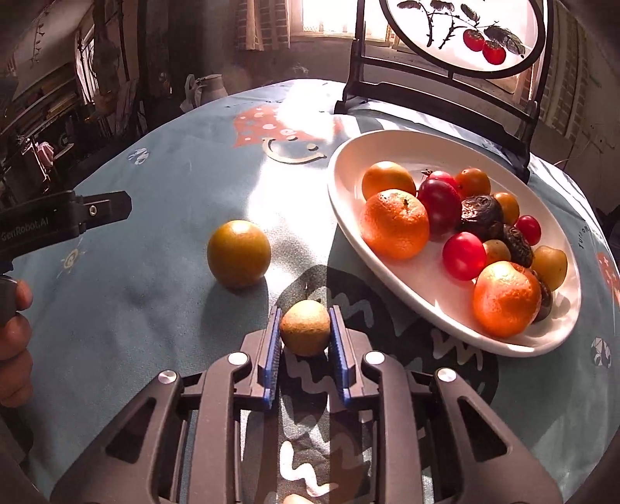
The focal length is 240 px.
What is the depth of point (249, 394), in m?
0.063
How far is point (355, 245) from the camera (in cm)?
11.9
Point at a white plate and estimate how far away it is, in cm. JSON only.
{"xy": [421, 280], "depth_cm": 13.6}
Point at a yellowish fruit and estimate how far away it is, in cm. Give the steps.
Pixel: (237, 249)
Opposite edges: (224, 224), (253, 284)
Size in the image = sqrt((253 - 224)^2 + (284 - 224)^2) = 67 px
True size ≈ 3.8 cm
Depth = focal length * true size / size in the image = 240 * 3.8 / 67 = 13.6 cm
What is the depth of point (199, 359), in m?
0.112
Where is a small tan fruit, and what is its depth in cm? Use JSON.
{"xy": [496, 249], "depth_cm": 12.4}
